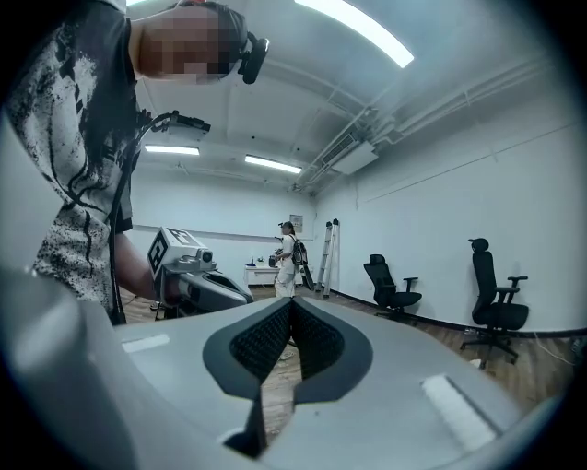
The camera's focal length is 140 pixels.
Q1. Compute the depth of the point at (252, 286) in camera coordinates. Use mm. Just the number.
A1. 3776

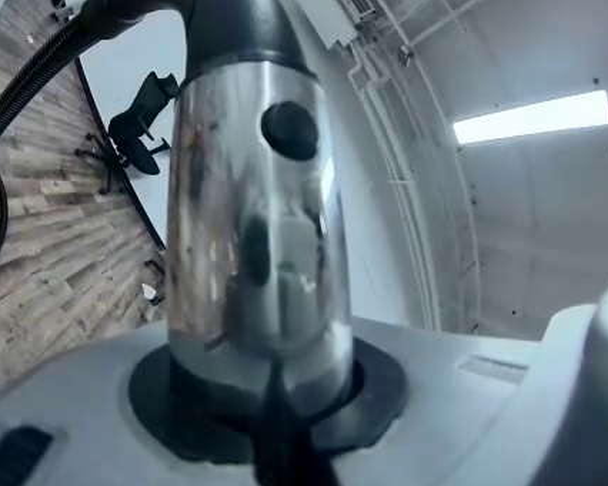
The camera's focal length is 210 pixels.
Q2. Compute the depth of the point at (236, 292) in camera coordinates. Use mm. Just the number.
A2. 65

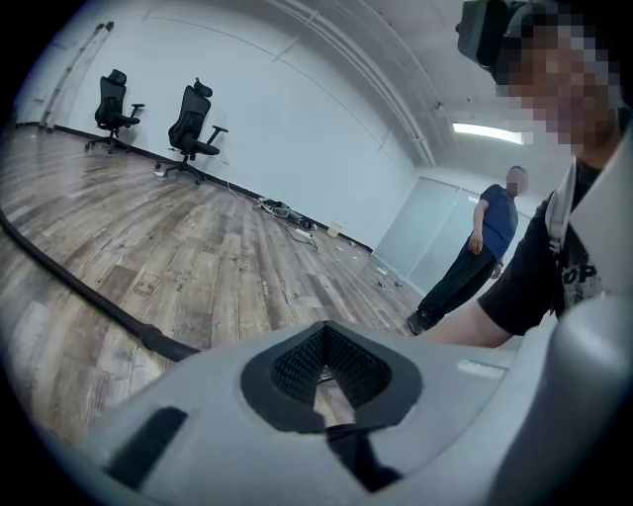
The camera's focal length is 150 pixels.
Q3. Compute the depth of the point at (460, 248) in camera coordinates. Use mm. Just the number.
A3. 2265

